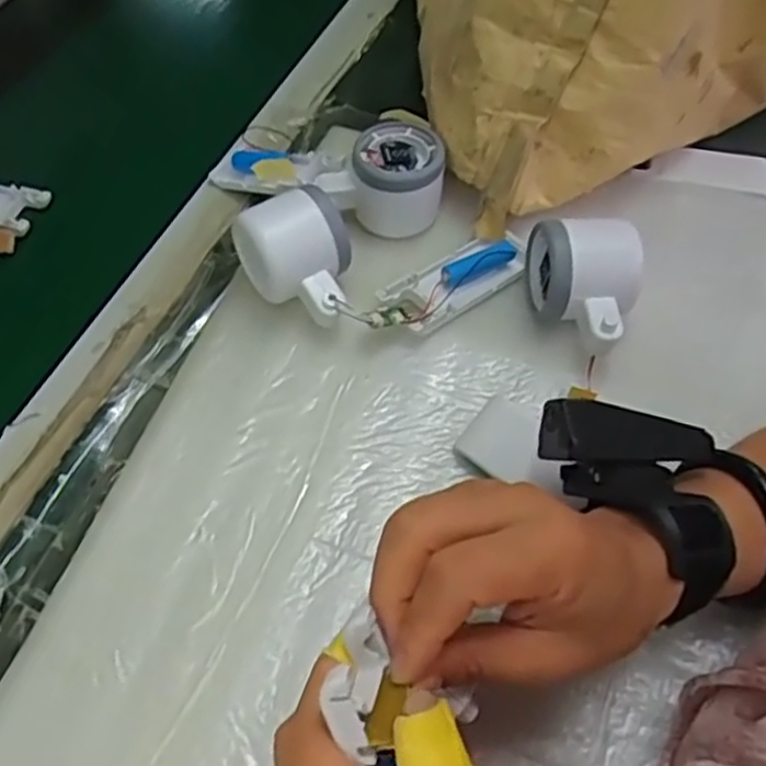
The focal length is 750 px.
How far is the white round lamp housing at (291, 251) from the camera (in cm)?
44.8
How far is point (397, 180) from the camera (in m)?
0.468
